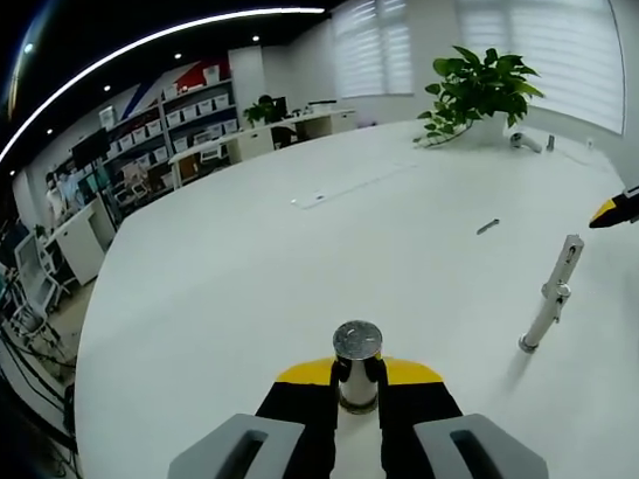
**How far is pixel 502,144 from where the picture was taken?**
667 mm from the camera.

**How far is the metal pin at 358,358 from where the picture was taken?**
86 mm from the camera.

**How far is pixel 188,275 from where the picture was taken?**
303 mm from the camera.

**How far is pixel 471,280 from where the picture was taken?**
203 mm from the camera.

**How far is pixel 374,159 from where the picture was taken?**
593 mm from the camera.

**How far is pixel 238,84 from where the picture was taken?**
4041 mm from the camera.

